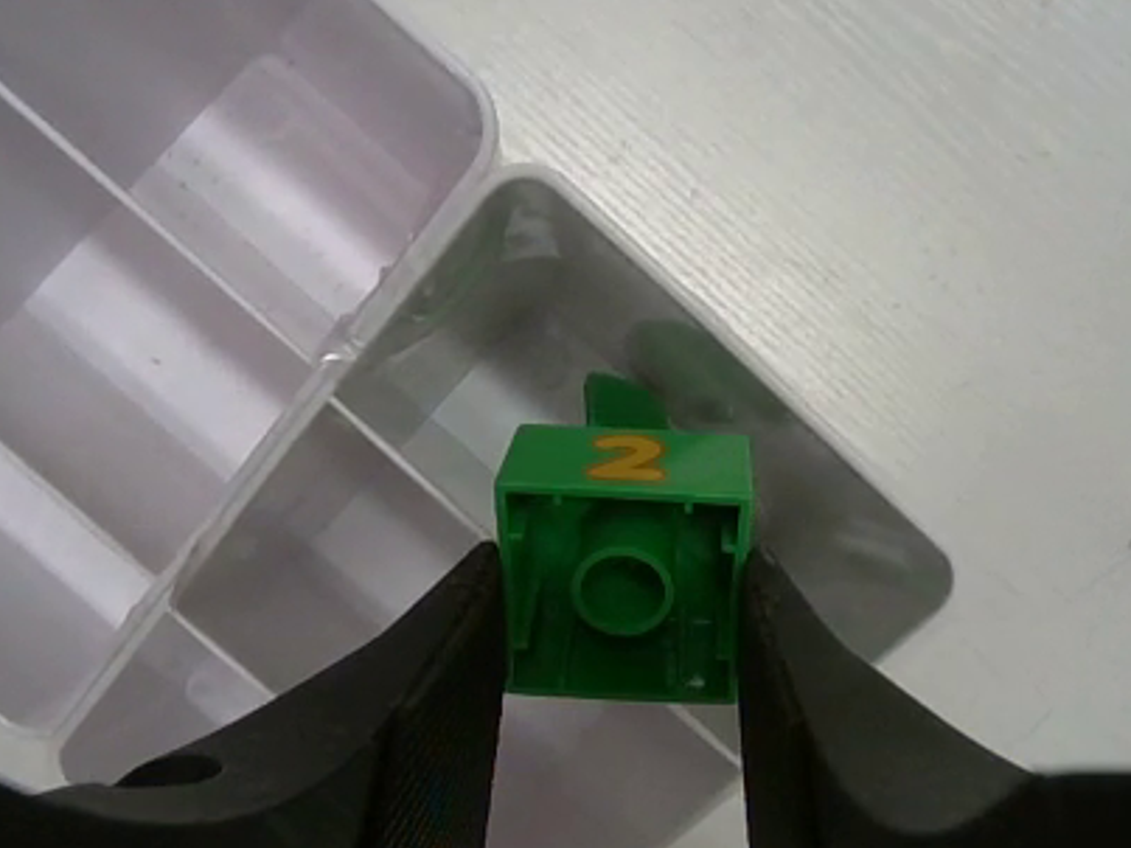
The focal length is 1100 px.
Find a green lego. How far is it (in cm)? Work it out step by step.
Location: (624, 512)
Edges: (498, 531), (748, 542)
Span in pixels = √((748 - 498)² + (542 - 531)²) = 250 px
Real span ≈ 3.2 cm
Depth = focal length × real span / span in pixels = 1100 × 3.2 / 250 = 14.1 cm
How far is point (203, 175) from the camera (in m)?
0.281
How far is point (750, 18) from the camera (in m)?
0.298
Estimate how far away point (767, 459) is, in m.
0.197
